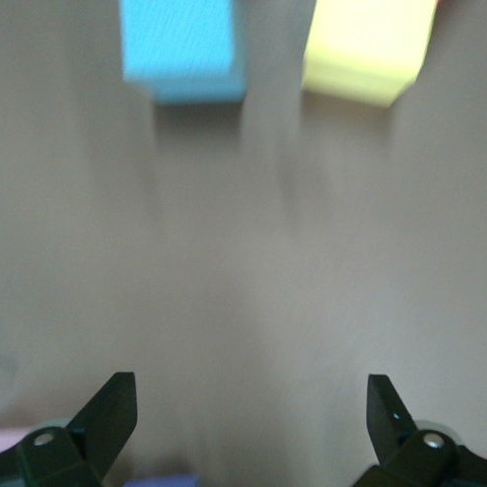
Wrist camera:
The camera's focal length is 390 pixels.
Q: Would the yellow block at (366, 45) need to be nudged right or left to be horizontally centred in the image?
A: left
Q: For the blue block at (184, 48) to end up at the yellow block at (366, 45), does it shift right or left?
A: right
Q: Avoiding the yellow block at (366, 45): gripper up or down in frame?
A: down
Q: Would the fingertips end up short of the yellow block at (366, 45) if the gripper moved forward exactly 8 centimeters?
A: no
